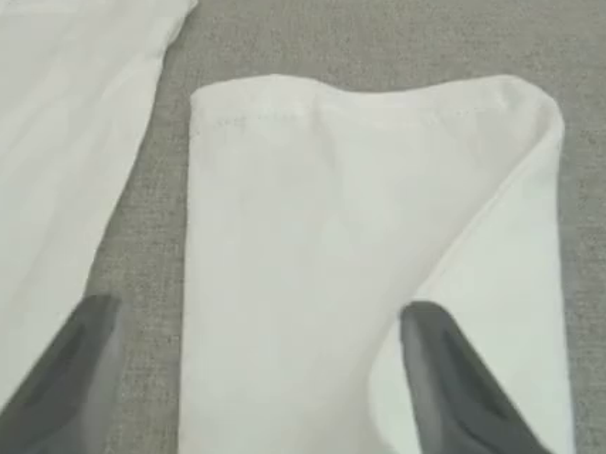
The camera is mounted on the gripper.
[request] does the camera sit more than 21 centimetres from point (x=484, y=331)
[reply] no
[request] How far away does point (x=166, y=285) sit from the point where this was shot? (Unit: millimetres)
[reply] 164
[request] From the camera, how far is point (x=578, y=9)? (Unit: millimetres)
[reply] 272
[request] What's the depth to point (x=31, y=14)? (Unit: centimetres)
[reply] 26.9
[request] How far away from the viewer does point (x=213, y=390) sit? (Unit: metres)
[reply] 0.143
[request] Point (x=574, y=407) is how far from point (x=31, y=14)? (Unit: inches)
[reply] 9.3
